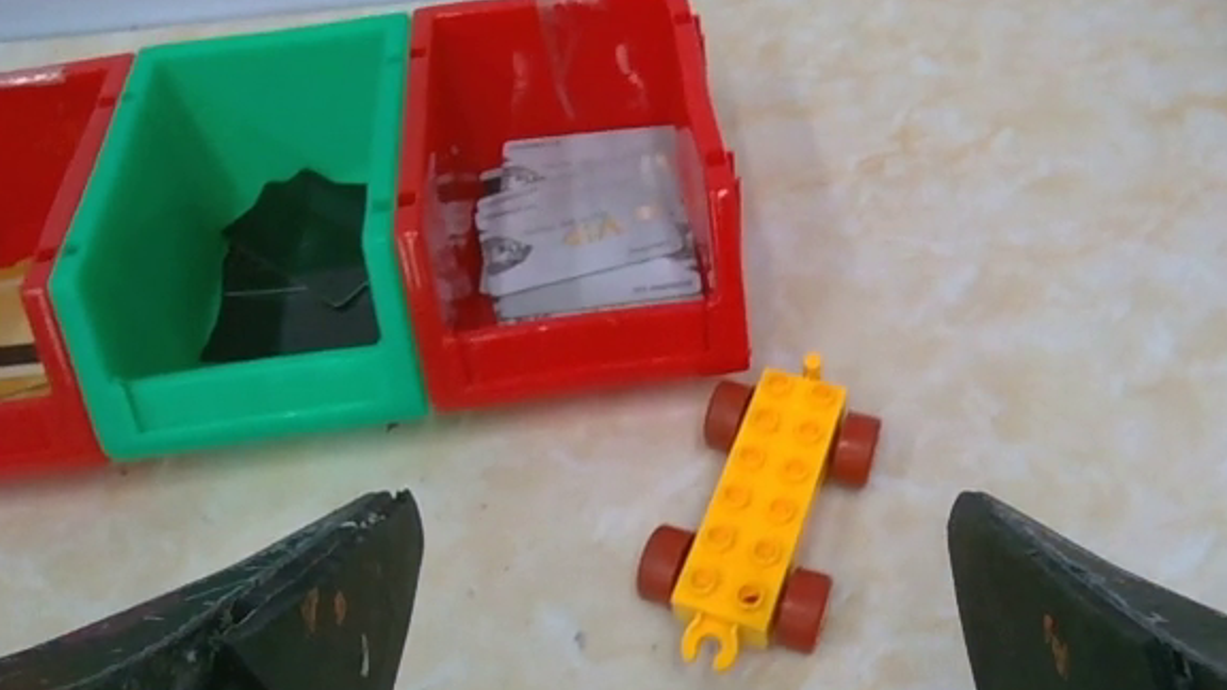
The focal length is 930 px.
1. check: width of the green bin < 90 millimetres?
Options: No | Yes
No
